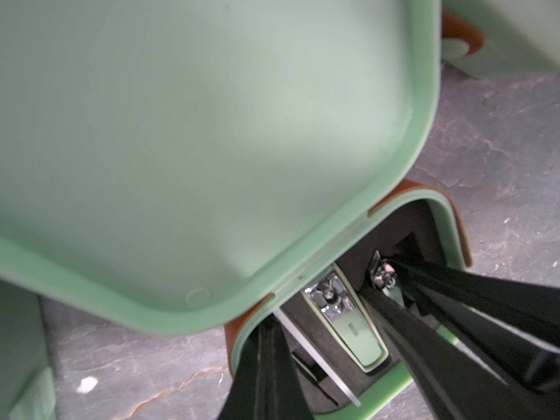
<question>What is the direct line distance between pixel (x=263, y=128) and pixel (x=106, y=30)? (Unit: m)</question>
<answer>~0.044 m</answer>
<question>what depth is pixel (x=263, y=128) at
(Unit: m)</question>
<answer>~0.070 m</answer>
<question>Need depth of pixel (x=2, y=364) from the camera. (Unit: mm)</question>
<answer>~58 mm</answer>
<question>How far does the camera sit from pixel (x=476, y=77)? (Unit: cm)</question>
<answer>~10.1 cm</answer>
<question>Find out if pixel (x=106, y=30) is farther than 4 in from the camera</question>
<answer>no</answer>
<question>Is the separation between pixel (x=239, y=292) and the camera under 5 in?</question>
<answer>yes</answer>
